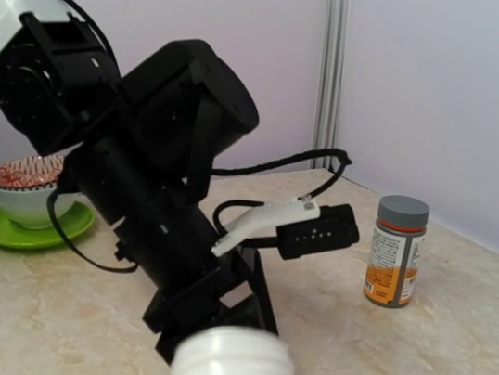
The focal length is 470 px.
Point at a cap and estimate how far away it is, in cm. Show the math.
Pixel: (403, 212)
Edge pixels: (378, 208), (428, 216)
Span in the image = √((428 − 378)² + (216 − 208)²) = 51 px
True span ≈ 4.9 cm
Distance = focal length × true span / span in the image = 470 × 4.9 / 51 = 45.2 cm
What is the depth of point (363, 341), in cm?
42.2
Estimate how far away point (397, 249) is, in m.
0.448
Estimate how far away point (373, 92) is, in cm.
84.7
